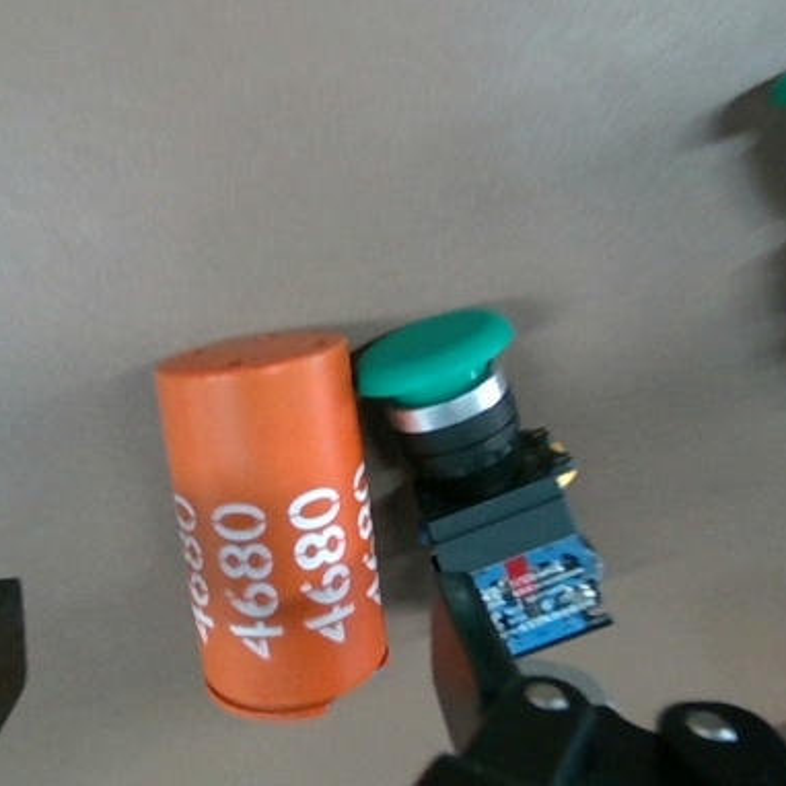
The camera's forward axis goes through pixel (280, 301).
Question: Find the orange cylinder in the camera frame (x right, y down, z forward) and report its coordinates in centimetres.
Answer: (-0.5, 2.4, 17.4)

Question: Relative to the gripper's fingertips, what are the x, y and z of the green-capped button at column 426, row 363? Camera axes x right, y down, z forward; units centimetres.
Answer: (4.4, -4.8, 1.7)

